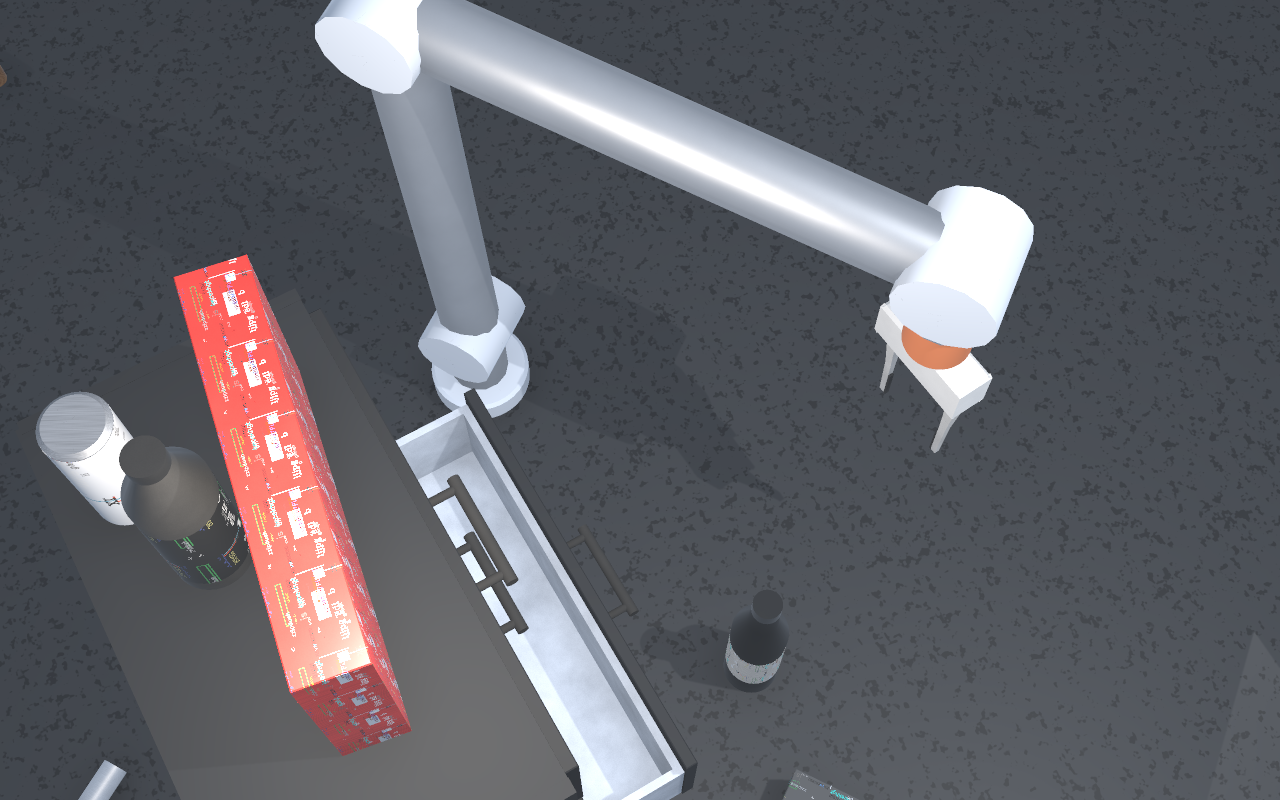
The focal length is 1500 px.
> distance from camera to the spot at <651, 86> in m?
About 1.19 m from the camera.
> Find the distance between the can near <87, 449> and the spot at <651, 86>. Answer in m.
Looks like 0.51 m.
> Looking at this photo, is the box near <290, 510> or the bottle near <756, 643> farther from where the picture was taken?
Probably the bottle.
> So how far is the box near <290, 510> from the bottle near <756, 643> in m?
They're about 0.68 m apart.
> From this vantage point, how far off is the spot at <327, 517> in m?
That's 0.95 m.
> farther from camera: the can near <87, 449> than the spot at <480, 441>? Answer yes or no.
no
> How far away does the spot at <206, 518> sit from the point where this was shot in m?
1.02 m, roughly.
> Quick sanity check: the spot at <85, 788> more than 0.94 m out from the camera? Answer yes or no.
yes
